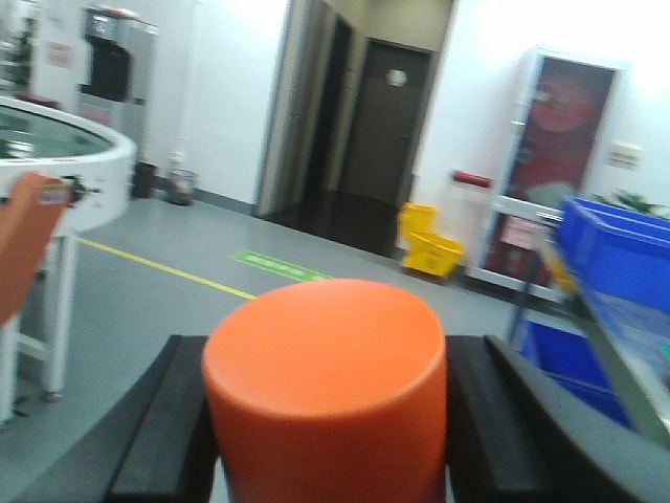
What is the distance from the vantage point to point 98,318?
232.5 centimetres

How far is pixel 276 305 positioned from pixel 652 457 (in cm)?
6.5

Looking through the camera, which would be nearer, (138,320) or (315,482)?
(315,482)

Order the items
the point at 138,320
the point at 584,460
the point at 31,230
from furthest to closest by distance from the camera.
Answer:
the point at 138,320 → the point at 31,230 → the point at 584,460

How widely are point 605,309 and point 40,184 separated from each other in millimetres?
1427

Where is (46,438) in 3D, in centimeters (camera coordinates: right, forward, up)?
(-87.1, 157.2, -61.7)

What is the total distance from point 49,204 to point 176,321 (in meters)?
1.17

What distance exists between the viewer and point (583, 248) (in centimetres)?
143.5

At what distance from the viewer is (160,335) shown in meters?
2.29

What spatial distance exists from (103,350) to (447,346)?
7.367 feet

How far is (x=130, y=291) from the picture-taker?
264.9 centimetres

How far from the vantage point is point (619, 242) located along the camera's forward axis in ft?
4.25

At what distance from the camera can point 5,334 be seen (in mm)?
1488

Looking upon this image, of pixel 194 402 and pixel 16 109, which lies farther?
pixel 16 109

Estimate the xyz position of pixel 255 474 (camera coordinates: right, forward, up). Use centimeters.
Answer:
(-1.3, 8.5, -3.9)

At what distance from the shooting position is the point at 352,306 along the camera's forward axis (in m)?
0.10

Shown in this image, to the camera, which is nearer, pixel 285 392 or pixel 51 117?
pixel 285 392

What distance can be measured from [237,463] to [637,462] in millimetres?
60

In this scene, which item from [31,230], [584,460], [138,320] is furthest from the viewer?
[138,320]

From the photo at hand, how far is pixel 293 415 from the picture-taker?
0.256 feet

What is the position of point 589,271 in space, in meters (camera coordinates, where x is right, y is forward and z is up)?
(0.661, 1.349, -0.096)

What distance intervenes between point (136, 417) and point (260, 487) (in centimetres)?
2.3

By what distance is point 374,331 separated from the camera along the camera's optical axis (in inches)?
3.65
